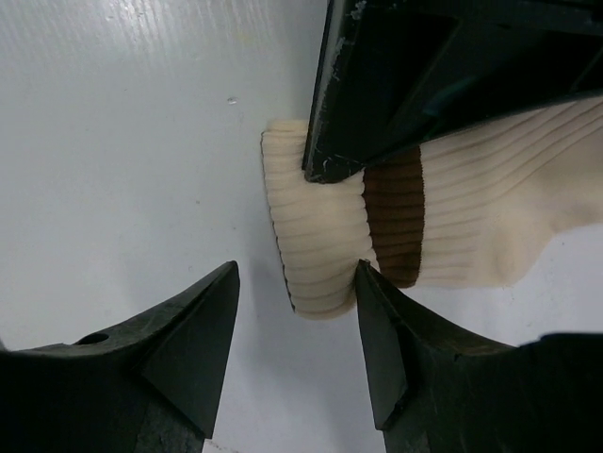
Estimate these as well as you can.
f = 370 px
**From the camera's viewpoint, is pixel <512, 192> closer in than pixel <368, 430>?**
Yes

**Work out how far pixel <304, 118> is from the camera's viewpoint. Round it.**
15 centimetres

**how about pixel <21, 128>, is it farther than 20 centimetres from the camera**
No

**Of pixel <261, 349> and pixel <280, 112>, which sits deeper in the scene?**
Pixel <261, 349>

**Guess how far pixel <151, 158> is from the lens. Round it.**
15 centimetres

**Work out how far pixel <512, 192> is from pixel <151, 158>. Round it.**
16 centimetres

